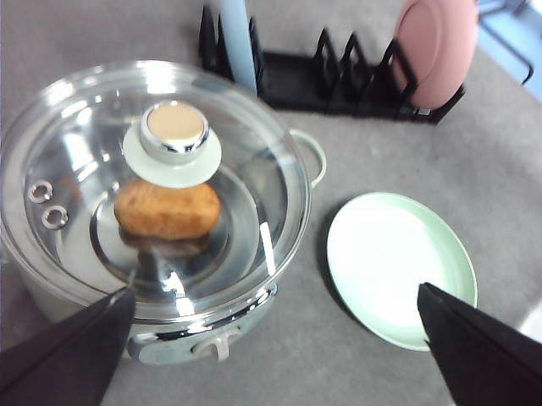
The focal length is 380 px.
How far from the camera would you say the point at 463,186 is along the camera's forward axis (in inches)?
24.18

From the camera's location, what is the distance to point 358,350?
42.6cm

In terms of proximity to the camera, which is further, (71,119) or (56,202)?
(71,119)

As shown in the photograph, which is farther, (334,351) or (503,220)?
(503,220)

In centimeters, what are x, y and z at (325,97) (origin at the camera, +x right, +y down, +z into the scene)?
(6.9, -16.6, 60.9)

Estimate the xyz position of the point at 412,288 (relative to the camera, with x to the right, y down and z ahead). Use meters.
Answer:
(0.163, 0.109, 0.484)

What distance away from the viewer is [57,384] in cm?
7.6

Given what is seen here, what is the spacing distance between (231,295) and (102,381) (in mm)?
194

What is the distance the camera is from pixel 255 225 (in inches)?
16.85

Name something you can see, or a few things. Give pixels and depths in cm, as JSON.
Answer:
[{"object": "lid knob", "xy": [175, 130], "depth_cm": 26.9}, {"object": "pink plate", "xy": [435, 46], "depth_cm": 54.0}, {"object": "orange-brown potato", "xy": [166, 210], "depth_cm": 34.1}]

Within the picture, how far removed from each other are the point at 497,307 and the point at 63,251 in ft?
1.69

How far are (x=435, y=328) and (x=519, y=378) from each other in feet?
0.10

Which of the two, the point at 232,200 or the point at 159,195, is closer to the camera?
the point at 159,195

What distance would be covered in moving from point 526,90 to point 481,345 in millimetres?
932

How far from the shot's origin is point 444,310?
97 millimetres

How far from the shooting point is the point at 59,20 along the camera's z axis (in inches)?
21.88

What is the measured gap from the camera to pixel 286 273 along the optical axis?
45.0cm

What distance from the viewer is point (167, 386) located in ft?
1.17
